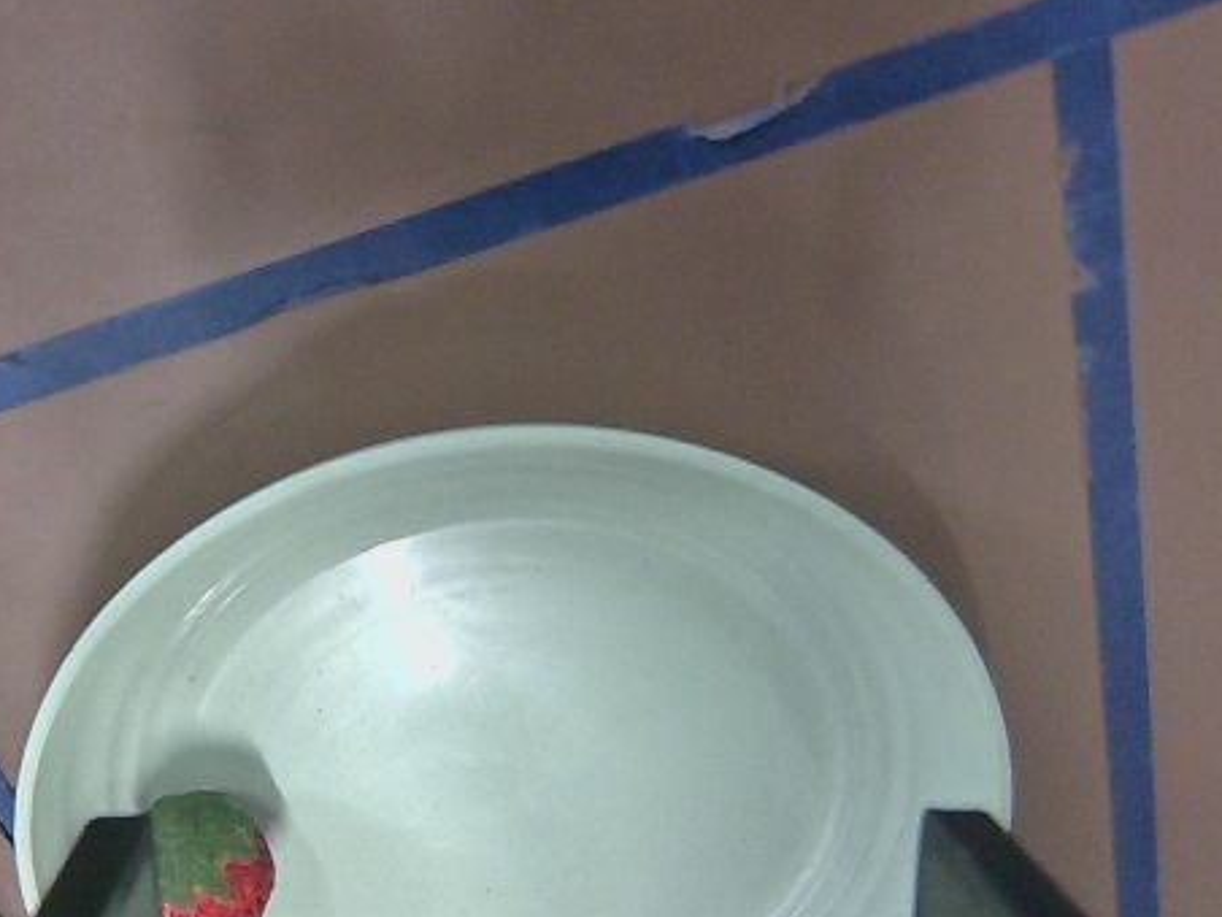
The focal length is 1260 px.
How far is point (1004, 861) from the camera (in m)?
0.13
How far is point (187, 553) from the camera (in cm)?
21.5
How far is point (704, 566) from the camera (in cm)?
23.4
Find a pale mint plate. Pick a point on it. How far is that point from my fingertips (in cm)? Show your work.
Where the fingertips would meet: pixel (533, 839), depth ≈ 15.9 cm
Pale mint plate: pixel (593, 723), depth ≈ 25.8 cm
Forward = object depth - fingertip depth = 25.8 - 15.9 = 9.9 cm
Right of the fingertips ≈ 1.9 cm
Down from the fingertips ≈ 0.0 cm
Straight-line distance = sqrt(forward^2 + right^2 + down^2) = sqrt(9.9^2 + 1.9^2 + 0.0^2) = 10.1 cm
